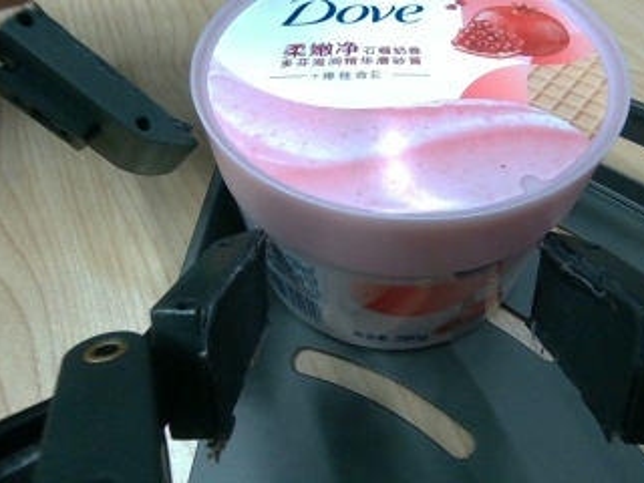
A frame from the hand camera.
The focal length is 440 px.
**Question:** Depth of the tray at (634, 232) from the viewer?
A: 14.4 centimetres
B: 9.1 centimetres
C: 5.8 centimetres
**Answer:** A

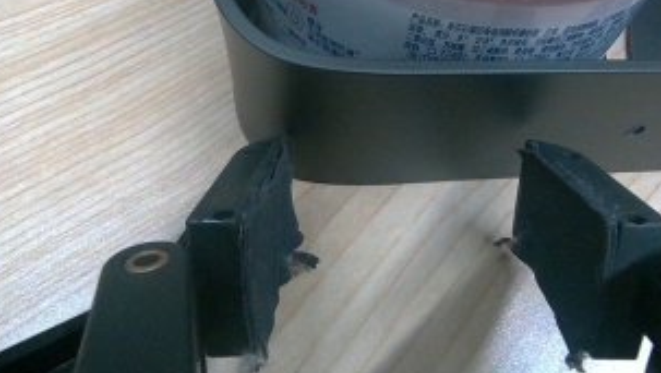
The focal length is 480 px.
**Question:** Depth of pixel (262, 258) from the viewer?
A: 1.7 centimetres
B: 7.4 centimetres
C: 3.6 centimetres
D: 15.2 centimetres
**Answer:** B

